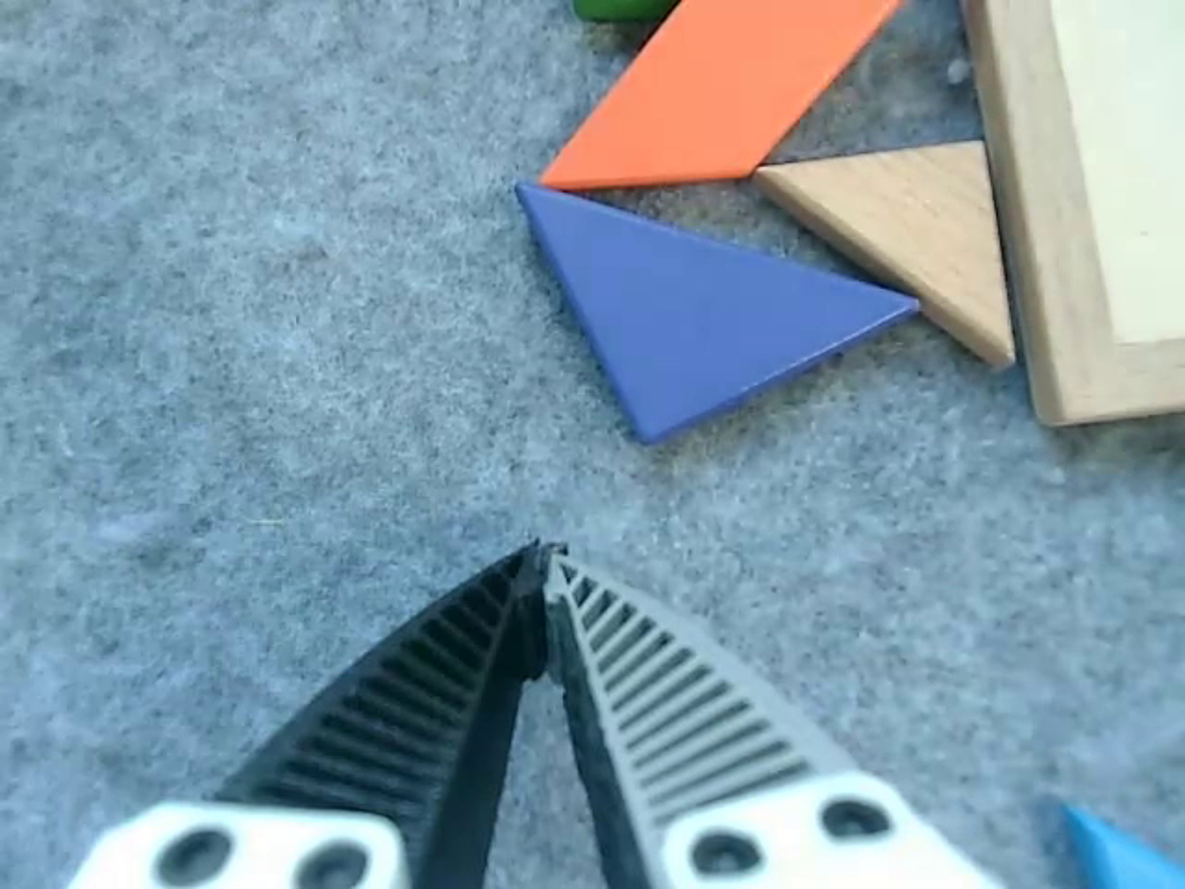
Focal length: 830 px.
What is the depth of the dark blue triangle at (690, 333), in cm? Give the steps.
True size ≈ 3.1 cm
Edge pixels: (659, 440), (718, 241)
Apparent size = √((718 - 659)² + (440 - 241)²) = 208 px
Depth = focal length × true size / apparent size = 830 × 3.1 / 208 = 12.4 cm
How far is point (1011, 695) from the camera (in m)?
0.125
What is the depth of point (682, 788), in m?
0.080
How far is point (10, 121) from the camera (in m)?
0.153
